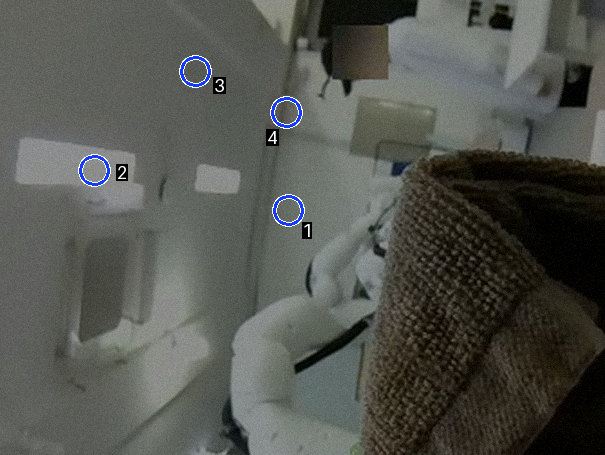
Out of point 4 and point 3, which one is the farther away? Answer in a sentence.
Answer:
In terms of distance to the camera, between point 4 and point 3 the larger belongs to point 4.
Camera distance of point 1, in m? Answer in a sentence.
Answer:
In camera coordinates, point 1 has a depth of 6.1 m.
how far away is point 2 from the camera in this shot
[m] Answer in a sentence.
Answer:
Seen from the camera, point 2 lies at a depth of 3.0 m.
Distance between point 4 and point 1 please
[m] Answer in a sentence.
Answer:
The Euclidean distance from point 4 to point 1 measures 0.9 m.
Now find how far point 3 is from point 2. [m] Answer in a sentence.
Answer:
Point 3 lies at a distance from point 2 of about 1.3 m.
